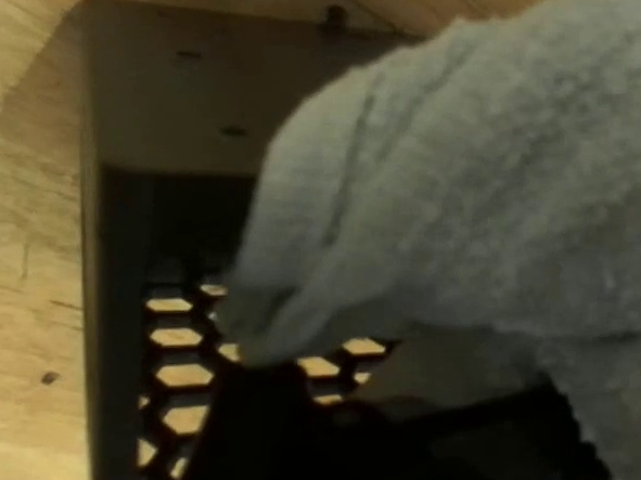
[request] Kindly provide the distance between pixel column 38, row 462 and pixel column 8, row 7.
1. 6.4 centimeters
2. 3.0 centimeters
3. 13.7 centimeters
4. 1.4 centimeters
[reply] 3.
[request] Kindly provide the distance between pixel column 230, row 458 and pixel column 561, row 151.
1. 3.6 centimeters
2. 6.1 centimeters
[reply] 2.
[request] Kindly provide the distance between pixel column 390, row 253 and pixel column 586, row 274.
1. 0.7 centimeters
2. 1.3 centimeters
3. 0.4 centimeters
4. 2.3 centimeters
[reply] 4.
[request] Which of pixel column 523, row 217 and pixel column 38, row 462 is at the front, depth-wise?
1. pixel column 523, row 217
2. pixel column 38, row 462
[reply] 1.
[request] What depth would a depth sensor at the camera report for pixel column 390, row 253?
1. 64.3 centimeters
2. 18.0 centimeters
3. 9.5 centimeters
4. 34.0 centimeters
[reply] 3.
[request] Please report the distance between the lens and pixel column 230, row 458.
1. 6.5 centimeters
2. 11.0 centimeters
[reply] 2.
[request] Tell me how far into the scene pixel column 586, row 274 sits, measured from the camera.
1. 24.6 centimeters
2. 5.0 centimeters
3. 8.5 centimeters
4. 14.4 centimeters
[reply] 3.
[request] I want to know how far pixel column 8, row 7 is from the camera.
1. 20.9 centimeters
2. 40.2 centimeters
3. 10.9 centimeters
[reply] 1.
